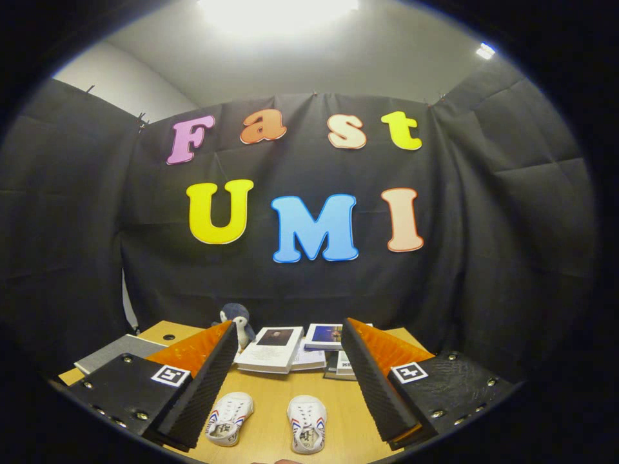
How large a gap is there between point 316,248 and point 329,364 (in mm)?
509

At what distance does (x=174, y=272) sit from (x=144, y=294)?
0.995 ft

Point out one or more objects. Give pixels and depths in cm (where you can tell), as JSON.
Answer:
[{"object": "small plush penguin", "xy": [237, 320]}, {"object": "grey flat box", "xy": [119, 351]}, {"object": "light wooden table", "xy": [271, 386], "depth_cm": 43.5}]

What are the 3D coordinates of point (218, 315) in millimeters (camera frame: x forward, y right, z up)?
(844, -414, -444)

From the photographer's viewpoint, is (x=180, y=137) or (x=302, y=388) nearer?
(x=302, y=388)

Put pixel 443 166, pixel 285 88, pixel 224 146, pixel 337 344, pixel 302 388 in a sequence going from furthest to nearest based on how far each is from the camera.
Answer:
pixel 285 88
pixel 224 146
pixel 443 166
pixel 337 344
pixel 302 388

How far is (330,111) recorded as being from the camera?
931 millimetres

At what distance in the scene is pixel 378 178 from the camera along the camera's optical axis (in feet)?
2.87

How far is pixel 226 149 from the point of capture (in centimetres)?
93.4

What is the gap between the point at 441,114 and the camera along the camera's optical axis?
0.82 metres

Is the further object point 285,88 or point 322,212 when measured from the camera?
point 285,88

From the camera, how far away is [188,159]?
0.94m

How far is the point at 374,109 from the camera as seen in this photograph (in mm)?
919

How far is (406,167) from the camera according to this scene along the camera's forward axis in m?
0.87

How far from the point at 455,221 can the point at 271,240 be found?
0.83 meters

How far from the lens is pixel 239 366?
1.555ft

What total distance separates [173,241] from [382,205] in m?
1.00

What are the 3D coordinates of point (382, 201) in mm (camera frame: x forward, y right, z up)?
(862, 314, 151)
